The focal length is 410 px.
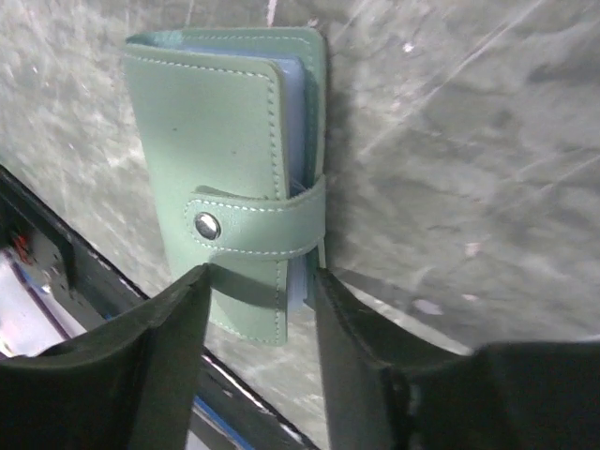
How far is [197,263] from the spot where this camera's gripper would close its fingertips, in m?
0.025

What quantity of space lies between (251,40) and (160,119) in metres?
0.037

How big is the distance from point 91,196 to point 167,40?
0.152m

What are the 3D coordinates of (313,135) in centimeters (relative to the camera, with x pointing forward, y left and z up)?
(12.2, -0.4, 2.7)

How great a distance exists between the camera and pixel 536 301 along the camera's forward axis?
11.7 centimetres

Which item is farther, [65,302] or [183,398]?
[65,302]

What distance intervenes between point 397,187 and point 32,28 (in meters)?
0.203

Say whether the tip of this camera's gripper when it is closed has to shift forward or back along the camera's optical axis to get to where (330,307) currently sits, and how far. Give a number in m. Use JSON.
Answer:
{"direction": "back", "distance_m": 0.043}

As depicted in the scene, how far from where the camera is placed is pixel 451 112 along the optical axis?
4.16 inches

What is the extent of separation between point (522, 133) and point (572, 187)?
17mm

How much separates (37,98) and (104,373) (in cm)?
23.4

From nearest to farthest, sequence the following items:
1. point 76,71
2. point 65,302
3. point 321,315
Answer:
point 321,315 < point 76,71 < point 65,302

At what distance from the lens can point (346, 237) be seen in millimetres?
145

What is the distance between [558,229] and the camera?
105 millimetres

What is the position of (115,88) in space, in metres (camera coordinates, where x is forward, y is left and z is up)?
(0.181, 0.085, 0.063)

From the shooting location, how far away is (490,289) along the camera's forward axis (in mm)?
123

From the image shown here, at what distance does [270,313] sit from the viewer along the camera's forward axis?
0.145 m

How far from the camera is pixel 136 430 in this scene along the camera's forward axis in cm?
7.2

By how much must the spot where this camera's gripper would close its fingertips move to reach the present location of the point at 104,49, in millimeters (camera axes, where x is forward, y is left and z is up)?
(24, 72, 95)

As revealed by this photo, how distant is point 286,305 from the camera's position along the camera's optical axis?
0.141 metres

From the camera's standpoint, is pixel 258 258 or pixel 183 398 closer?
pixel 183 398

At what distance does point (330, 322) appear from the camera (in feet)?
0.346

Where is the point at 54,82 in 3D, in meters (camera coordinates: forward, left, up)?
(0.210, 0.132, 0.077)

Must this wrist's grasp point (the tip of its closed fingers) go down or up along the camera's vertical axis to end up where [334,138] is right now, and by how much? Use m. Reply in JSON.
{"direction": "up", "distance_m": 0.045}

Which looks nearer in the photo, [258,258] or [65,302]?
[258,258]

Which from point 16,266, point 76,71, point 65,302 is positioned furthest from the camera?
point 16,266
